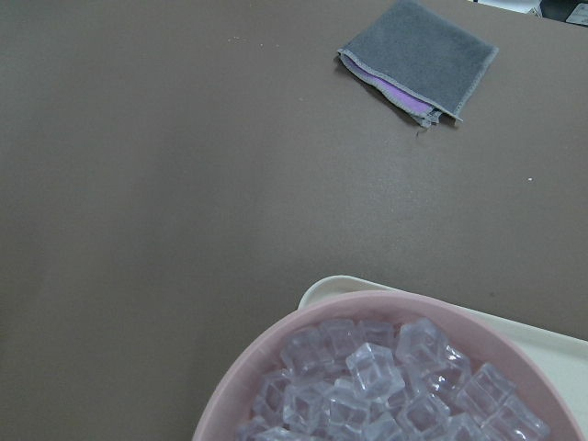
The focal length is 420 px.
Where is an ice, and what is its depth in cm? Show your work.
Position in the image: (480, 397)
Edge pixels: (468, 411), (501, 374)
Size in pixels = √((501 − 468)² + (411 − 374)²) = 50 px
Actual size ≈ 2.8 cm
Distance from the camera = focal length × actual size ÷ size in pixels = 420 × 2.8 ÷ 50 = 23.5 cm
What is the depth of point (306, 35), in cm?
44.7
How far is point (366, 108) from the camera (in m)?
0.413
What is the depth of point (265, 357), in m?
0.234
